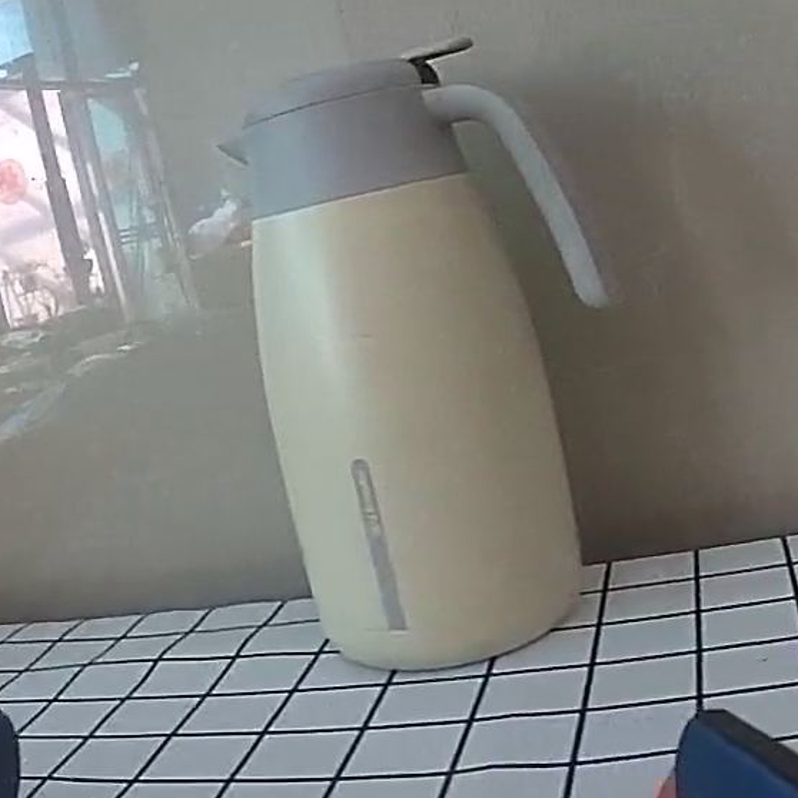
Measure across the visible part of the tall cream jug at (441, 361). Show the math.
Real size ≈ 26.5 cm
Endpoints: (377, 62), (503, 651)
Size in pixels = √((503 - 377)² + (651 - 62)²) = 602 px
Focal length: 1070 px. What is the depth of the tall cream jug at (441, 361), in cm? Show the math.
Depth = focal length × real size / size in pixels = 1070 × 26.5 / 602 = 47.1 cm
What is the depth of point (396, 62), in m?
0.440
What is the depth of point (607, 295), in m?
0.441
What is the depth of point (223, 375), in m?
0.626
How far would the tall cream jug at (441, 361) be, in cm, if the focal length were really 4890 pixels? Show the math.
Depth = focal length × real size / size in pixels = 4890 × 26.5 / 602 = 215.3 cm
